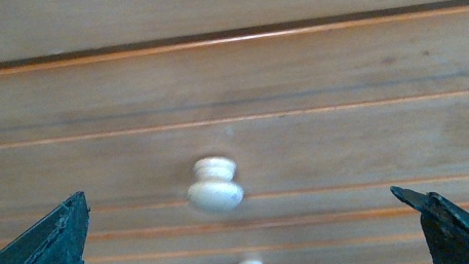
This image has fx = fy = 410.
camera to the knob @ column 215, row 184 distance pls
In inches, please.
6.8 in.
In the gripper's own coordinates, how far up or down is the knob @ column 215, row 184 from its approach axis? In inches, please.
Down: 1.7 in.
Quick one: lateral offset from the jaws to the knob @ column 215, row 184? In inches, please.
Left: 0.3 in.
